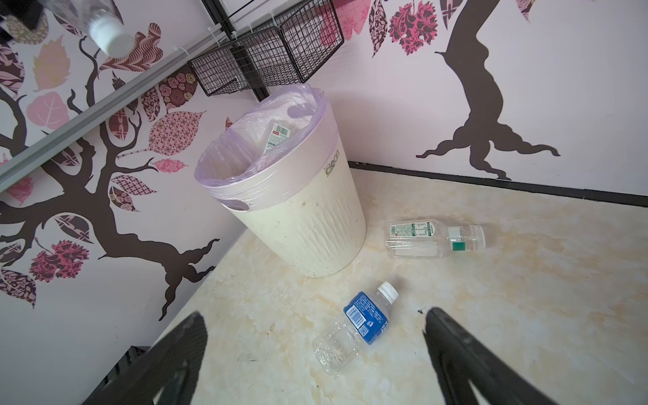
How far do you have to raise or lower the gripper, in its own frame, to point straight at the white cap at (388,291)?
225mm down
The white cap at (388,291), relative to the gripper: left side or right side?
right
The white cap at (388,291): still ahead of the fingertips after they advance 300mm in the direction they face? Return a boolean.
false
